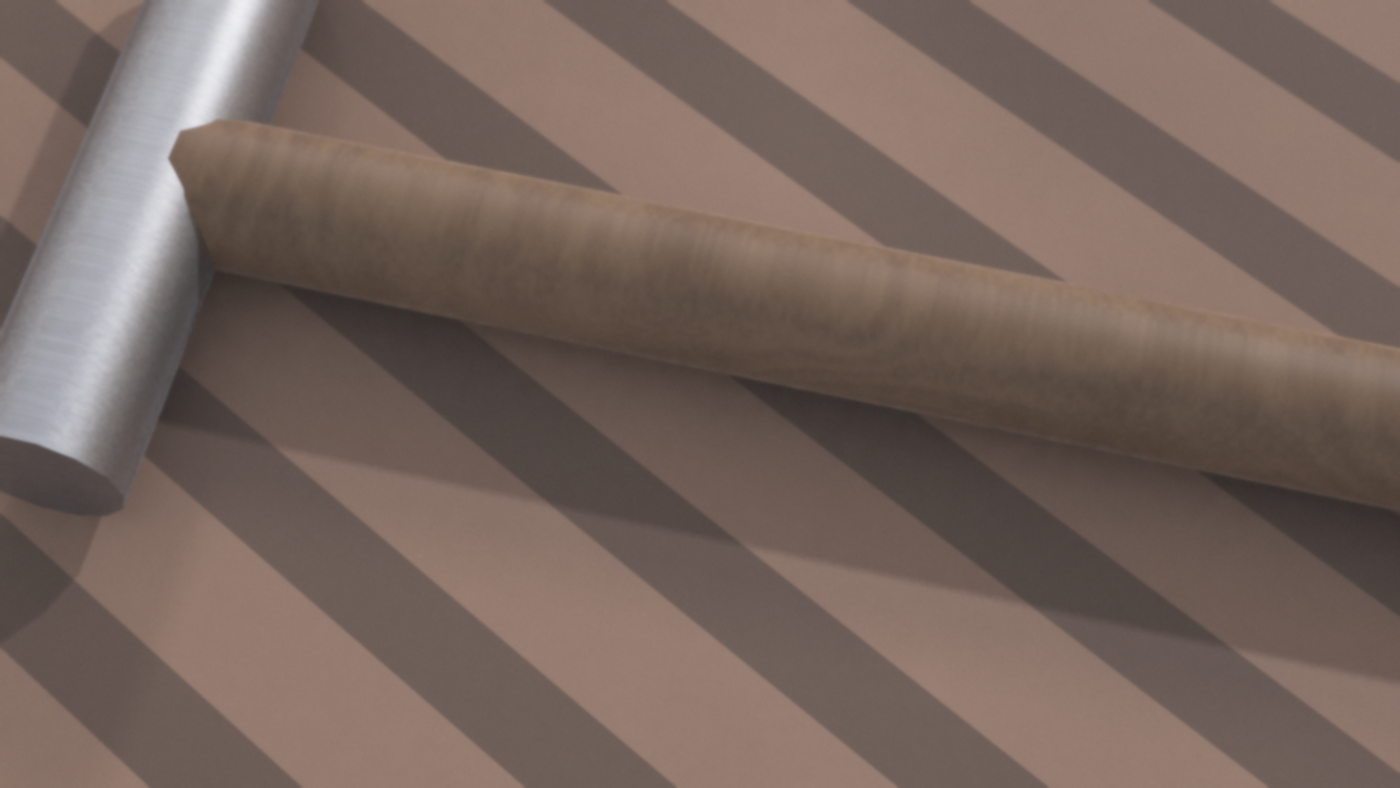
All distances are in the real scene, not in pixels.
Query: I'd like to know the distance between the spot at [1294, 391] and the spot at [515, 319].
Result: 121 mm
Query: From this vantage point, how far off is the spot at [515, 319]?
Result: 327 mm
Query: What distance is the spot at [1294, 391] from the camera at?
Result: 311 mm
Query: What depth does the camera see the spot at [181, 314] at?
Result: 324 mm
